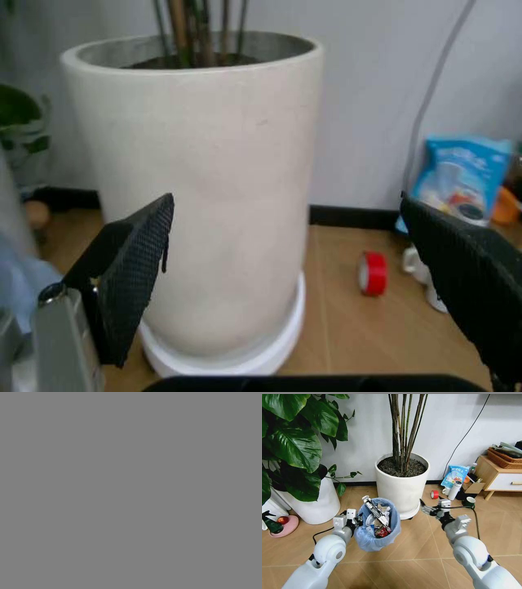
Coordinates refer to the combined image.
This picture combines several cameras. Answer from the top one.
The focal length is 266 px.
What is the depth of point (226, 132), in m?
0.31
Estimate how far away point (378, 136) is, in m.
0.83
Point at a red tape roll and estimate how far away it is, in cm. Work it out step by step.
Location: (373, 273)
Edge pixels: (358, 273), (386, 273)
Size in pixels = 386 - 358 = 28 px
Real size ≈ 7.8 cm
Depth = focal length · real size / size in pixels = 266 · 7.8 / 28 = 74.1 cm
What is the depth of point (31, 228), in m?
0.89
